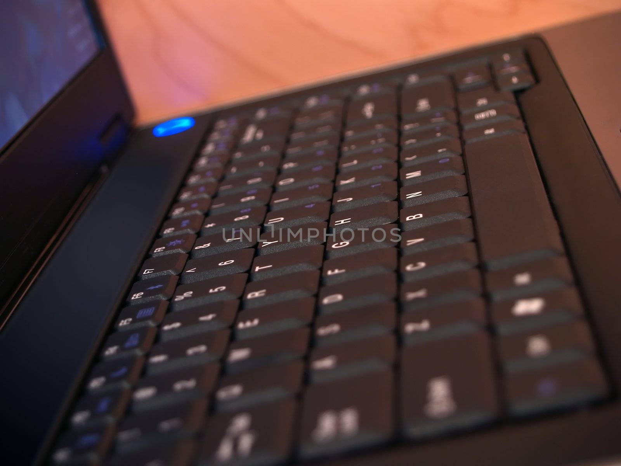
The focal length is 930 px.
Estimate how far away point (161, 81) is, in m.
0.41
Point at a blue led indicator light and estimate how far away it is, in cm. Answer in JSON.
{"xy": [173, 126], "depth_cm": 39.3}
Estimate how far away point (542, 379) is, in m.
0.21
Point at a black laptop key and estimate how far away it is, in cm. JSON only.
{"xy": [510, 202], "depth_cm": 26.9}
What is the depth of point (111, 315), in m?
0.28
